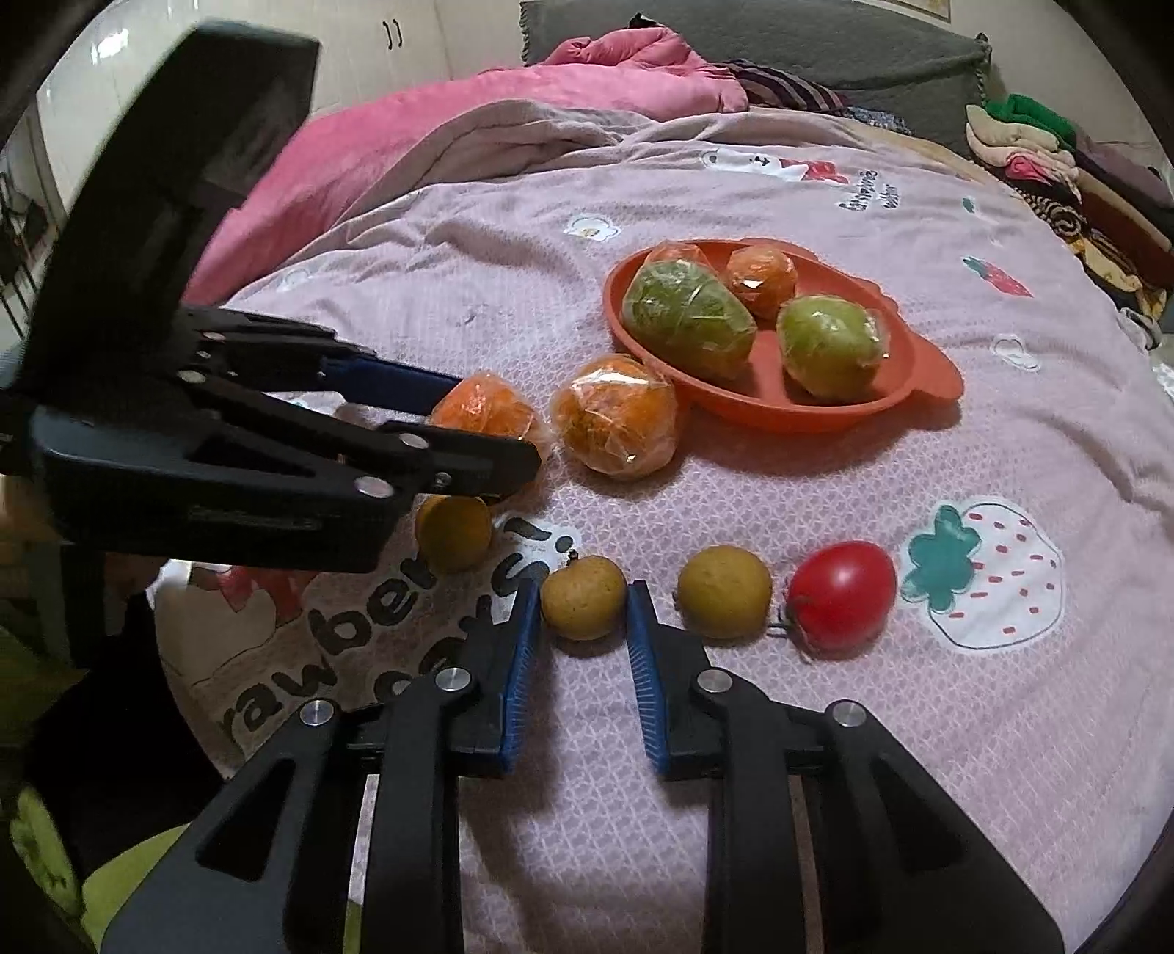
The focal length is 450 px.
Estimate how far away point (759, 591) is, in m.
0.11
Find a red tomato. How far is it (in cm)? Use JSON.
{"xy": [841, 595], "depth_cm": 10.0}
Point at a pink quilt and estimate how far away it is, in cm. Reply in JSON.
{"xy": [412, 140], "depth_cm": 33.5}
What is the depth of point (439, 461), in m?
0.11
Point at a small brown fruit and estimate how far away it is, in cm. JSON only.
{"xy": [584, 596], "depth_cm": 11.2}
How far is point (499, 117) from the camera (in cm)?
33.2
